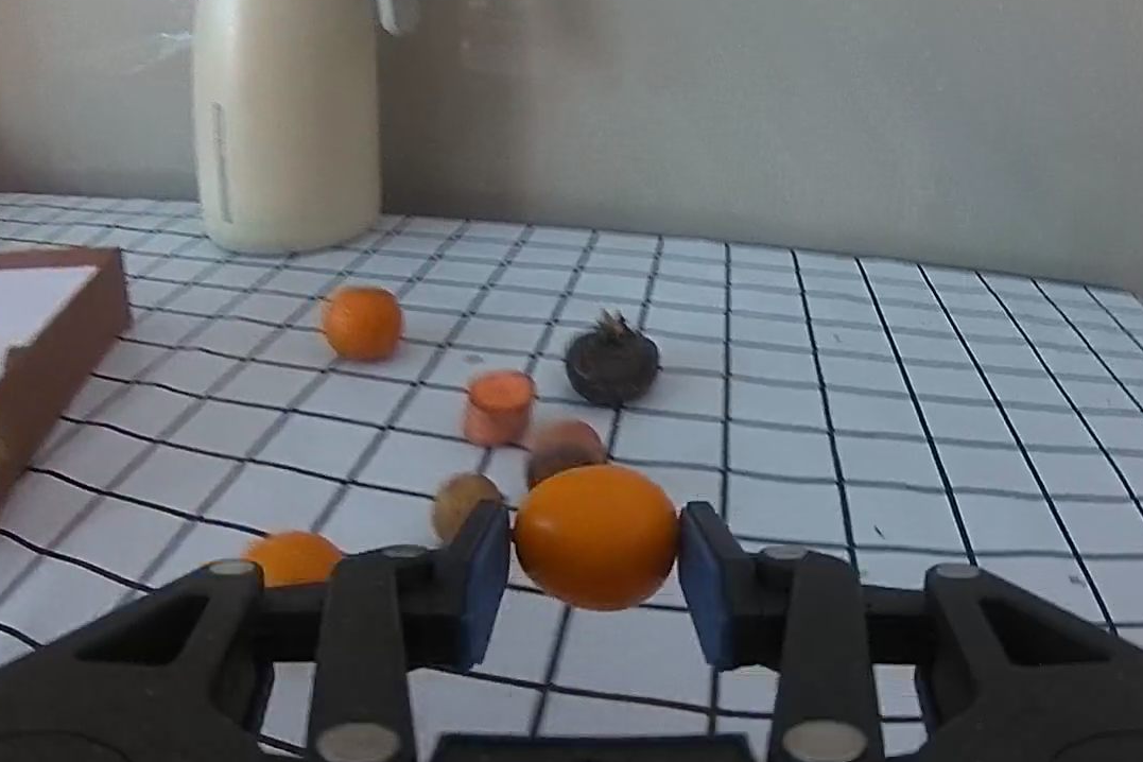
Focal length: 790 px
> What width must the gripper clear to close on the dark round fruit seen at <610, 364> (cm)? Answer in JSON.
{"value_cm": 3.9}
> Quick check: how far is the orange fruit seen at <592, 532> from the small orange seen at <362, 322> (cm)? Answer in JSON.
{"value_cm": 26.5}
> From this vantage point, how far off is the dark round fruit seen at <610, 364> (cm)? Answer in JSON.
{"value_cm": 34.7}
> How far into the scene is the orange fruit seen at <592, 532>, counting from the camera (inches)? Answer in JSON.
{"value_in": 5.1}
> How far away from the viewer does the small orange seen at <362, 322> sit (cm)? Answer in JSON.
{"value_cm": 36.8}
